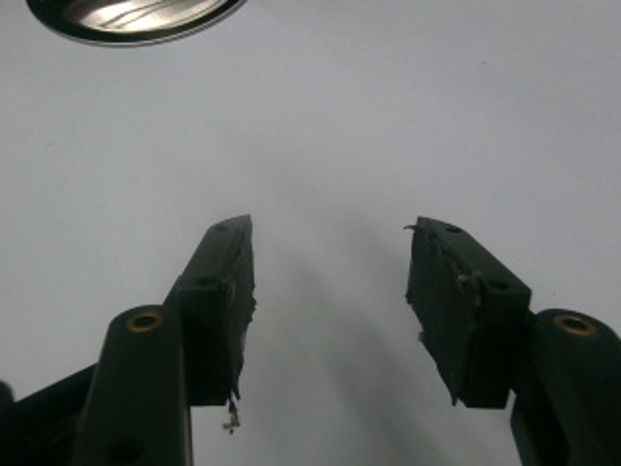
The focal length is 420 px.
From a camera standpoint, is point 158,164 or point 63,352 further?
point 158,164

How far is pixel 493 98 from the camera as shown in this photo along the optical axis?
0.698 ft

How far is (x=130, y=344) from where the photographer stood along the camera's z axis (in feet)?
0.207

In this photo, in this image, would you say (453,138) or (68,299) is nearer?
(68,299)

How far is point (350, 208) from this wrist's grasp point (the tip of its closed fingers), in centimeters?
7.3

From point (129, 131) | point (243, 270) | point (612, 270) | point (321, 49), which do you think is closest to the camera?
point (243, 270)

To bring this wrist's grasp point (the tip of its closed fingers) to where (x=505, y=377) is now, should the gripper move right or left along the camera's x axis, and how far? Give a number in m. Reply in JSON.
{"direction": "right", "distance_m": 0.031}

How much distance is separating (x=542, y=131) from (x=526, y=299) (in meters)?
0.162

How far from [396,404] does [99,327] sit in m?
0.113

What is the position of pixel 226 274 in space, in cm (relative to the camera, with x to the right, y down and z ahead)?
(-1.6, 0.8, 7.8)

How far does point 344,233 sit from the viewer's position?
0.177 metres

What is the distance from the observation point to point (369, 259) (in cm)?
17.2

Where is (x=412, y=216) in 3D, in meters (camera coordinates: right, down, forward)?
(0.043, -0.007, 0.182)

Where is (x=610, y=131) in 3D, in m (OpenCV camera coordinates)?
(0.141, -0.048, 0.204)

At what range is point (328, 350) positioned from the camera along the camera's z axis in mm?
156

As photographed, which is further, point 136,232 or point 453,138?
point 453,138

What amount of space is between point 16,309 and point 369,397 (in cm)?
13.9

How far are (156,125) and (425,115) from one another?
0.131 m

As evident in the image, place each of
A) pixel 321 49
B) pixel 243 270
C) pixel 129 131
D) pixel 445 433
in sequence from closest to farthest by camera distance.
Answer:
pixel 243 270 → pixel 445 433 → pixel 129 131 → pixel 321 49

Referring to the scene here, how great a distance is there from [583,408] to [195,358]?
0.058 metres

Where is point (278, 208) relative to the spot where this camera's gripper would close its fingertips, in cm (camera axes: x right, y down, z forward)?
(-1.7, -1.7, 6.9)

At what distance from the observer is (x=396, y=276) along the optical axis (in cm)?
16.9

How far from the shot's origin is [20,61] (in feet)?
0.726

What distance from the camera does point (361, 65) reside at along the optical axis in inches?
8.75

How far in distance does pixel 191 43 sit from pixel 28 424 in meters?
0.217

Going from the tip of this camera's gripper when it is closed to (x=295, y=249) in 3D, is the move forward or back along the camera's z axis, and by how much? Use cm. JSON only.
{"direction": "forward", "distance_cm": 6.1}

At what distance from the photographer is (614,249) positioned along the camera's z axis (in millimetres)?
177
